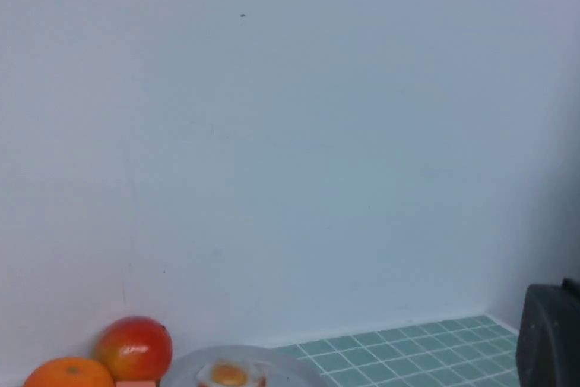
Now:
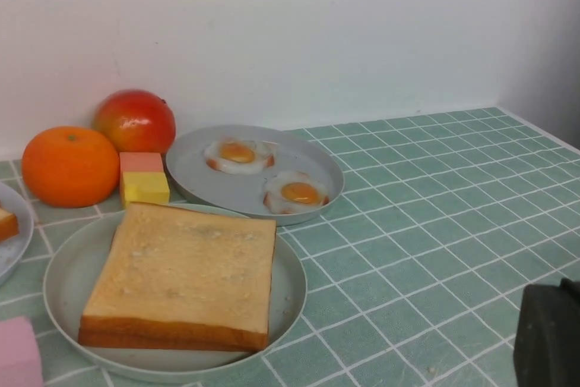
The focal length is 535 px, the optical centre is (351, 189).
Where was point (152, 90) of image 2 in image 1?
[154, 315]
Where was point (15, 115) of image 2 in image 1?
[20, 343]
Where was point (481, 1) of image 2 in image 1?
[462, 222]
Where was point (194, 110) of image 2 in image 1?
[192, 331]
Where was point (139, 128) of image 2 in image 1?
[138, 356]
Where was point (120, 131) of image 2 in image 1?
[119, 359]
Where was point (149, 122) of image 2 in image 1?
[147, 349]
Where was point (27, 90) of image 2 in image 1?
[36, 320]
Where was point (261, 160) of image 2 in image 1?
[252, 383]
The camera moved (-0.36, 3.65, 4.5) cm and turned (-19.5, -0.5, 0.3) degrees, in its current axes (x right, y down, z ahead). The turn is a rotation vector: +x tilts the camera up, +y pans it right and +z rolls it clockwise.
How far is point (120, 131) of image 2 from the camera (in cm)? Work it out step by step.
Match in image 1: (119, 359)
Lens distortion: small
With the camera's turn undone = (119, 359) rotated by (19.5, 0.5, -0.3) degrees = (136, 172)
Disparity in y = 172 - 131 = 41 px
Pixels from centre = 172 - 189 = -17 px
Depth = (focal length * move down - pixels from centre * move ahead) / disparity = (535 * 3.65 - (-17) * 4.5) / 41 = (1952.75 - (-76.5)) / 41 = 2029.25 / 41 = 49.5 cm
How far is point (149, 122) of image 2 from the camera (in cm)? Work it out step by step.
Match in image 1: (147, 349)
Lens distortion: small
With the camera's turn undone = (147, 349) rotated by (19.5, 0.5, -0.3) degrees = (161, 163)
Disparity in y = 163 - 122 = 41 px
Pixels from centre = 163 - 189 = -26 px
Depth = (focal length * move down - pixels from centre * move ahead) / disparity = (535 * 3.65 - (-26) * 4.5) / 41 = (1952.75 - (-117)) / 41 = 2069.75 / 41 = 50.5 cm
